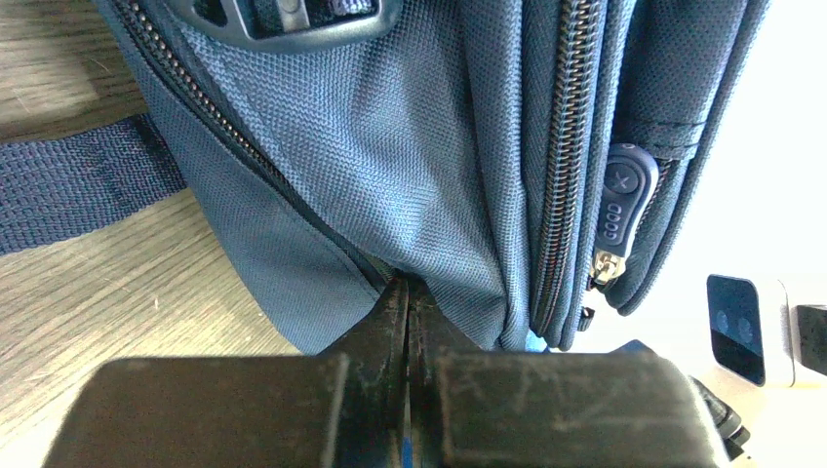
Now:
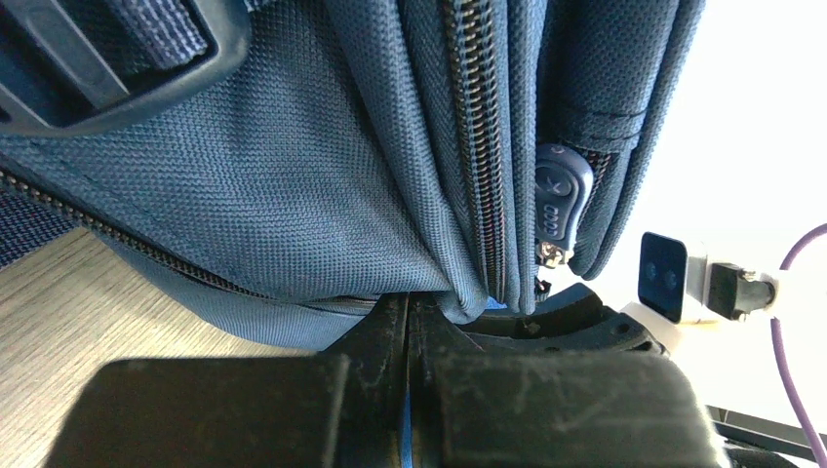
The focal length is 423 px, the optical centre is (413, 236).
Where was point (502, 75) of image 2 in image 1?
[587, 126]
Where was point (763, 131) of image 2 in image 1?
[773, 198]
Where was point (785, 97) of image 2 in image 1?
[793, 169]
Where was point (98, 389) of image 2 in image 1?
on the gripper
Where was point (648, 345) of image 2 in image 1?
hidden
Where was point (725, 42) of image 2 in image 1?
[737, 116]
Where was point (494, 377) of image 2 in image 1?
on the gripper
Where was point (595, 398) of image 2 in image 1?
on the gripper
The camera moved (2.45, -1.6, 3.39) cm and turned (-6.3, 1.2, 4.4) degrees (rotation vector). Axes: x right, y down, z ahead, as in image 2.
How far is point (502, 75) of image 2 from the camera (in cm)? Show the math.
Match in image 1: (587, 126)
Lens distortion: small
Corrected for the turn = (587, 126) rotated by (6.3, -1.2, -4.4) degrees = (572, 63)
Disparity in x = 572 - 502 = 70 px
Pixels from centre = 572 - 413 = 159 px
Depth = (focal length * move right - pixels from centre * move ahead) / disparity = (423 * 2.45 - 159 * 3.39) / 70 = (1036.35 - 539.01) / 70 = 497.34 / 70 = 7.1 cm
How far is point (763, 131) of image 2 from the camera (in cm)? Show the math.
Match in image 1: (773, 198)
Lens distortion: small
Corrected for the turn = (773, 198) rotated by (6.3, -1.2, -4.4) degrees = (759, 124)
Disparity in y = 124 - 131 = -7 px, too small to triangulate
Depth ~ 44.8 cm
